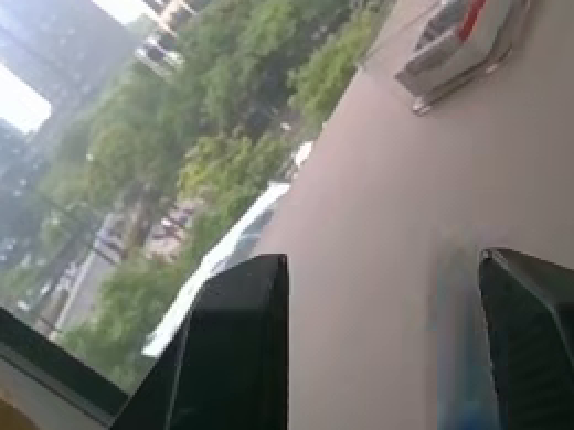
(1) Depth reading at the surface at column 246, row 325?
A. 3 inches
B. 6 inches
Solution: A. 3 inches
(2) does the surface at column 215, row 371 sit closer to the lens than the surface at column 530, row 47 does
A. Yes
B. No
Solution: A. Yes
(3) Is the surface at column 469, row 34 at a shallower depth than the surface at column 155, row 402?
A. Yes
B. No
Solution: B. No
(4) Tell me the distance between the camera and the surface at column 230, row 384.
A. 3 inches
B. 6 inches
C. 4 inches
D. 8 inches
Solution: A. 3 inches
(5) Tell me the distance between the camera and the surface at column 572, row 292.
A. 2 inches
B. 3 inches
C. 7 inches
D. 15 inches
Solution: B. 3 inches
(6) Distance from the surface at column 230, row 384 to the surface at column 469, row 34?
A. 40 inches
B. 81 inches
C. 164 inches
D. 20 inches
Solution: D. 20 inches
(7) Distance of the surface at column 572, row 292 relative to the surface at column 530, row 47?
A. 18 inches
B. 38 inches
C. 55 inches
D. 26 inches
Solution: A. 18 inches
